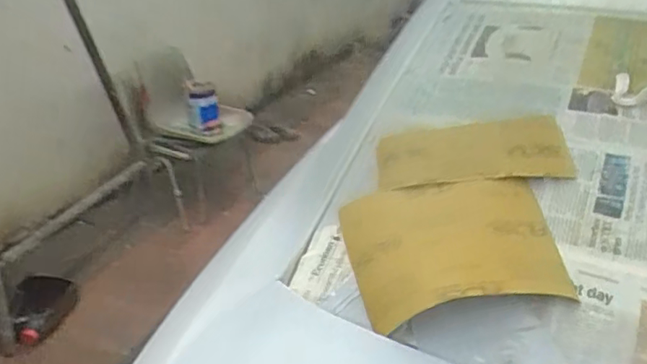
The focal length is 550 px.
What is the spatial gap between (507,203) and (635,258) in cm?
13.2

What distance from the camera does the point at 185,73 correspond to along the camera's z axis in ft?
8.66

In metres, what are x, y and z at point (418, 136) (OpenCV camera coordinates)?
(0.125, -0.060, 0.730)

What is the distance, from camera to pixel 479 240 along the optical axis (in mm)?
555

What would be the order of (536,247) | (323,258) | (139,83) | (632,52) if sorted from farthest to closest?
(139,83), (632,52), (323,258), (536,247)

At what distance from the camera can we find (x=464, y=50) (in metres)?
0.84

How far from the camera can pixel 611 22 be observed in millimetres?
821

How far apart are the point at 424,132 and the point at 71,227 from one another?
6.896 feet

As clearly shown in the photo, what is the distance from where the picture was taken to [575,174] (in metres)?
0.63

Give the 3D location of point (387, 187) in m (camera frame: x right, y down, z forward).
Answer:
(0.077, 0.007, 0.667)

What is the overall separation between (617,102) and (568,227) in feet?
0.68

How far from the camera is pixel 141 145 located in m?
2.65

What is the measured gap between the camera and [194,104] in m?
2.64

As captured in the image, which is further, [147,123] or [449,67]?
[147,123]

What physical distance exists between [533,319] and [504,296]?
34mm

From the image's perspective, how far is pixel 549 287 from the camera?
0.53m

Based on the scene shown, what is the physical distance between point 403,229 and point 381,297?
8.6 cm

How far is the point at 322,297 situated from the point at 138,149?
2284 mm

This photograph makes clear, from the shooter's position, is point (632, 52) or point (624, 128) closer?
point (624, 128)

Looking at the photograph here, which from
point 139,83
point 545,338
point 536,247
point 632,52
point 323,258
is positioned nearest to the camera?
point 545,338

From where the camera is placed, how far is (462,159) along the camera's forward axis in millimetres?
667

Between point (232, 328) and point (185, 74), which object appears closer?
point (232, 328)

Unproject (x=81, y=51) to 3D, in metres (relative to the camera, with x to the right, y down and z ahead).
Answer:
(-1.012, -0.546, 2.314)
